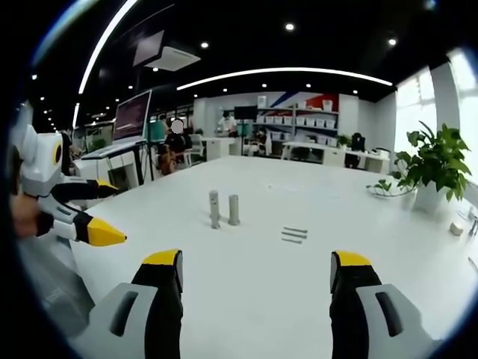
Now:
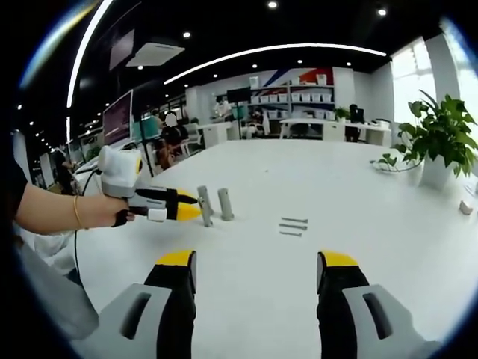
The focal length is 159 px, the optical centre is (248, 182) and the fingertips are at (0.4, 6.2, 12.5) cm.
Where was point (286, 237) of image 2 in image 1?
[288, 243]
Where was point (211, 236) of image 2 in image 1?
[218, 237]
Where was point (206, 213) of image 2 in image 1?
[215, 216]
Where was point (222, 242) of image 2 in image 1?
[228, 243]
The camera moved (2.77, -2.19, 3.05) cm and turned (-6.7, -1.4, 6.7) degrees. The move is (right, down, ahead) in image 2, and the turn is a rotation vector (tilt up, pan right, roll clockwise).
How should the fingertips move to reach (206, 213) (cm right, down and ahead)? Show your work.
Same point in image 1: (215, 216)
Lens distortion: small
Corrected for the turn = (215, 216) rotated by (6.7, 1.4, -6.7) degrees = (223, 200)
Disparity in x = 223 − 206 = 17 px
Pixels from centre = 223 − 248 = -25 px
Depth = (focal length × move right − pixels from centre × move ahead) / disparity = (159 × 2.77 − (-25) × 3.05) / 17 = (440.43 − (-76.25)) / 17 = 516.68 / 17 = 30.4 cm
Right of the camera ≈ -8.5 cm
Down from the camera ≈ 6.2 cm
Offset = (right, down, depth) − fingertips = (-8.5, 6.2, 30.4) − (0.4, 6.2, 12.5) = (-8.9, 0.0, 17.9) cm
Between the fingers? no
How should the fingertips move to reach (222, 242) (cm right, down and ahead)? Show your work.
Same point in image 1: (228, 243)
Lens distortion: small
Corrected for the turn = (228, 243) rotated by (6.7, 1.4, -6.7) degrees = (239, 224)
Disparity in y = 224 − 242 = -18 px
Pixels from centre = 224 − 182 = 42 px
Depth = (focal length × move down − pixels from centre × move ahead) / disparity = (159 × (-2.19) − 42 × 3.05) / (-18) = (-348.21 − 128.1) / (-18) = -476.31 / (-18) = 26.5 cm
Right of the camera ≈ -4.8 cm
Down from the camera ≈ 10.7 cm
Offset = (right, down, depth) − fingertips = (-4.8, 10.7, 26.5) − (0.4, 6.2, 12.5) = (-5.2, 4.5, 14.0) cm
Between the fingers? no
